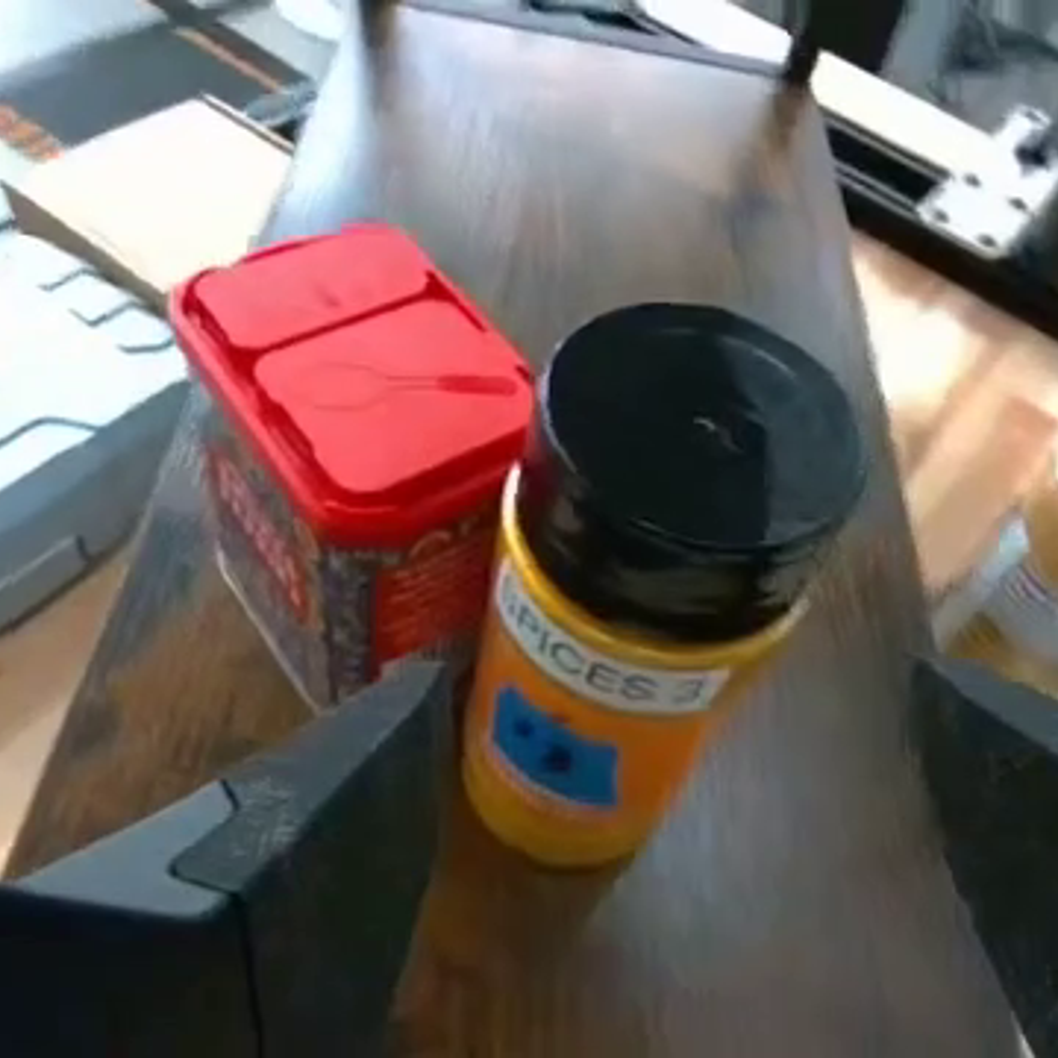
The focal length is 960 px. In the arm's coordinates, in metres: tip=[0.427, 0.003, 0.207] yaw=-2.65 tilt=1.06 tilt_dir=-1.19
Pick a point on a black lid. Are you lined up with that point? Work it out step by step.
Black lid: pixel (689, 483)
Where the gripper would land if lowered straight down: (543, 955)
Error right in the image ≈ 0.001 m
Error up in the image ≈ 0.022 m
Image right, in the arm's axes = (cos(yaw), sin(yaw)) = (cos(-2.65), sin(-2.65)) = (-0.882, -0.472)
Image up, in the arm's axes = (-sin(yaw), cos(yaw)) = (0.472, -0.882)
Move = error right × image right + error up × image up = 0.001 × (-0.882, -0.472) + 0.022 × (0.472, -0.882) = (0.010, -0.020) m
New position = tip + move = (0.427, 0.003) + (0.010, -0.020) = (0.437, -0.017) m
Length of the move = √(0.010² + (-0.020)²) = 0.022 m
Lined up (within 0.02 m)? 0.022 ≥ 0.02, so no
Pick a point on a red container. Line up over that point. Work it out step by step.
Red container: pixel (362, 377)
Where the gripper would land if lowered straight down: (543, 955)
Error right in the image ≈ -0.043 m
Error up in the image ≈ 0.063 m
Image right, in the arm's axes = (cos(yaw), sin(yaw)) = (cos(-2.65), sin(-2.65)) = (-0.882, -0.472)
Image up, in the arm's axes = (-sin(yaw), cos(yaw)) = (0.472, -0.882)
Move = error right × image right + error up × image up = -0.043 × (-0.882, -0.472) + 0.063 × (0.472, -0.882) = (0.068, -0.035) m
New position = tip + move = (0.427, 0.003) + (0.068, -0.035) = (0.495, -0.032) m
Length of the move = √(0.068² + (-0.035)²) = 0.076 m
Lined up to begin with (within 0.02 m)? 0.076 ≥ 0.02, so no
